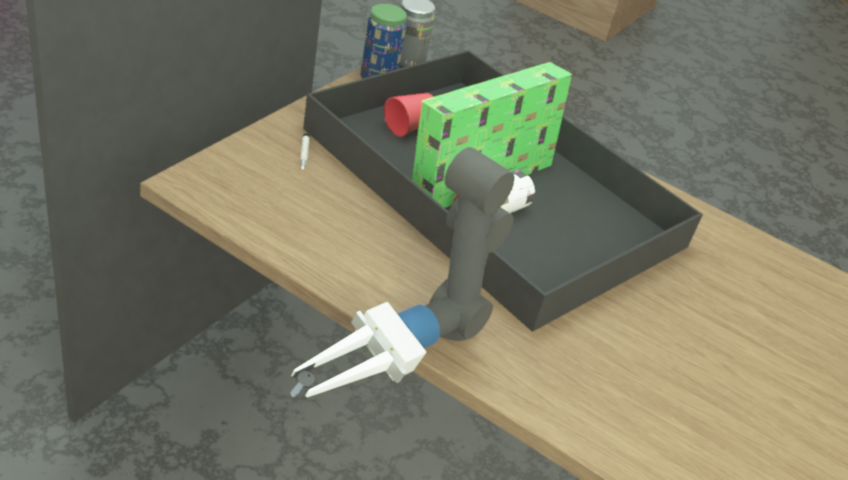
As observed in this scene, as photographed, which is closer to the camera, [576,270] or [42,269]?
[576,270]

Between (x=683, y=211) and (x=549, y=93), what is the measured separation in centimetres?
30.8

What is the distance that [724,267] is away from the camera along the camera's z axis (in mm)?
1619

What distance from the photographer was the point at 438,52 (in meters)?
3.69

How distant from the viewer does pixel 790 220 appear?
10.519 ft

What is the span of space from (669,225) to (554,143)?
0.838 feet

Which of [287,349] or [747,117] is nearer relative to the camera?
[287,349]

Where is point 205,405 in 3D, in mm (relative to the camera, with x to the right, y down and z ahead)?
(-507, 384, 2181)

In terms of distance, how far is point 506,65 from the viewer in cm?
370.8

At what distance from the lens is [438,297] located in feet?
4.28

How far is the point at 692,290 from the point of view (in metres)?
1.55

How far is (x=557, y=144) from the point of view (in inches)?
70.75

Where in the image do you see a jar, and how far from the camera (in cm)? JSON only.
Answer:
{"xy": [383, 40], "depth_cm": 181.0}

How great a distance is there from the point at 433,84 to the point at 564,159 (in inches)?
12.27

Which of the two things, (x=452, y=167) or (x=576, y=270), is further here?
(x=576, y=270)

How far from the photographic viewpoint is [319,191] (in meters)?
1.59

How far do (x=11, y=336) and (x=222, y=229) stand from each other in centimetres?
104.7

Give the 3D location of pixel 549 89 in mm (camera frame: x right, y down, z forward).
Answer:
(217, -260, 1627)

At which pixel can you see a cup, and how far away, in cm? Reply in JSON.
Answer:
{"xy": [404, 113], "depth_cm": 177.9}
